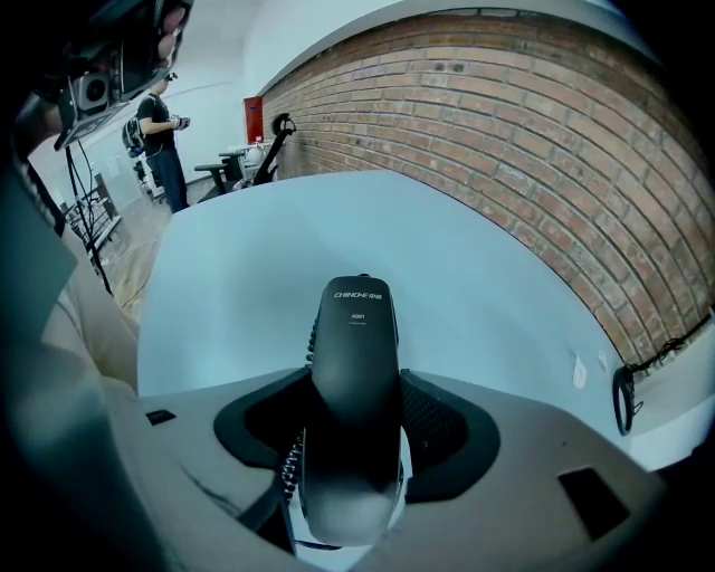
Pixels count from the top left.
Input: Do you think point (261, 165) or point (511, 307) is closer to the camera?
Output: Point (511, 307).
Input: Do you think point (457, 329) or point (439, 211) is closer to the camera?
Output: Point (457, 329).
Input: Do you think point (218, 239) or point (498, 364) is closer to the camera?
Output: Point (498, 364).
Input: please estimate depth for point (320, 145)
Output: 0.979 meters.
